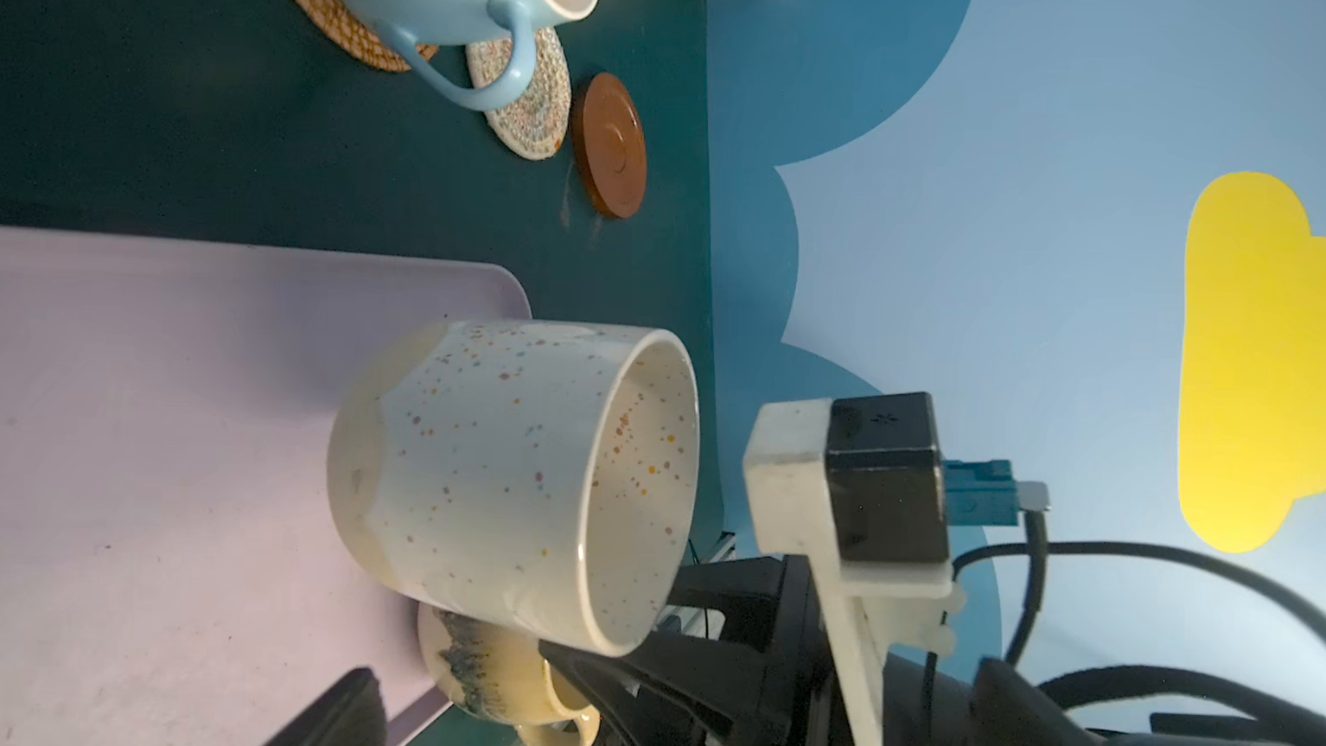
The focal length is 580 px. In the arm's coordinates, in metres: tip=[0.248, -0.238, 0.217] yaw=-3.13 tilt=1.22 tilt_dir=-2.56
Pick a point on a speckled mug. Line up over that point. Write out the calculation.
Speckled mug: at (517, 435)
Going straight down, the gripper lands at: (40, 560)
Gap right in the picture ~ 0.029 m
Gap up in the picture ~ 0.035 m
Picture right, in the arm's axes = (cos(yaw), sin(yaw)) = (cos(-3.13), sin(-3.13)) = (-1.000, -0.012)
Picture up, in the arm's axes = (-sin(yaw), cos(yaw)) = (0.012, -1.000)
Move = gap right * picture right + gap up * picture up = 0.029 * (-1.000, -0.012) + 0.035 * (0.012, -1.000) = (-0.029, -0.035) m
Goal = tip + move = (0.248, -0.238) + (-0.029, -0.035) = (0.219, -0.273) m
Length of the move = sqrt((-0.029)**2 + (-0.035)**2) = 0.045 m
Lined up before moving (within 0.02 m)? 0.045 >= 0.02, so no
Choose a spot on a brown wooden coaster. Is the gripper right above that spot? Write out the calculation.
Brown wooden coaster: at (609, 136)
Going straight down, the gripper lands at: (40, 560)
Gap right in the picture ~ 0.318 m
Gap up in the picture ~ 0.242 m
Picture right, in the arm's axes = (cos(yaw), sin(yaw)) = (cos(-3.13), sin(-3.13)) = (-1.000, -0.012)
Picture up, in the arm's axes = (-sin(yaw), cos(yaw)) = (0.012, -1.000)
Move = gap right * picture right + gap up * picture up = 0.318 * (-1.000, -0.012) + 0.242 * (0.012, -1.000) = (-0.315, -0.246) m
Goal = tip + move = (0.248, -0.238) + (-0.315, -0.246) = (-0.067, -0.484) m
Length of the move = sqrt((-0.315)**2 + (-0.246)**2) = 0.400 m
Lined up (within 0.02 m)? 0.400 >= 0.02, so no
